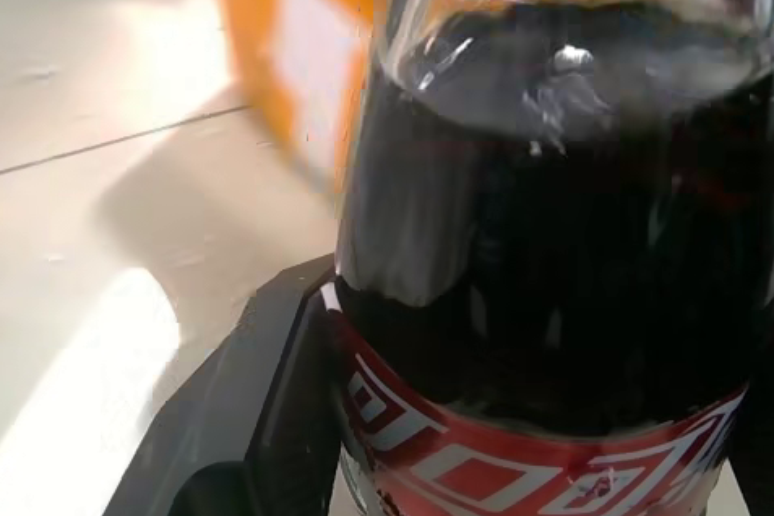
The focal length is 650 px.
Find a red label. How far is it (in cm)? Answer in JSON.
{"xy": [523, 515], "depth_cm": 6.7}
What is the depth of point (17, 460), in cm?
16.1
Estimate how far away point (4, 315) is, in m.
0.188
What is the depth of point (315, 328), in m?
0.075
